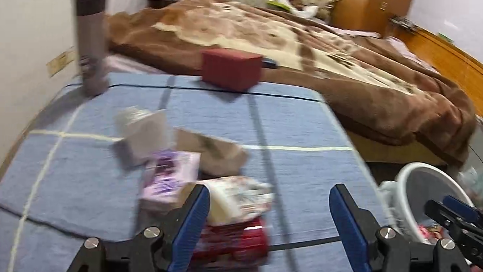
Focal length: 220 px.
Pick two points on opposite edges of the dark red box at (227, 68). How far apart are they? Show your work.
Physical span ≈ 12.5 cm
Edges: (201, 65), (261, 74)
Span in the image = √((261 - 201)² + (74 - 65)²) = 61 px
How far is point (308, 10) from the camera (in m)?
2.215
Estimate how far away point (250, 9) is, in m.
1.410
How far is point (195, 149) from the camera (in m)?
0.247
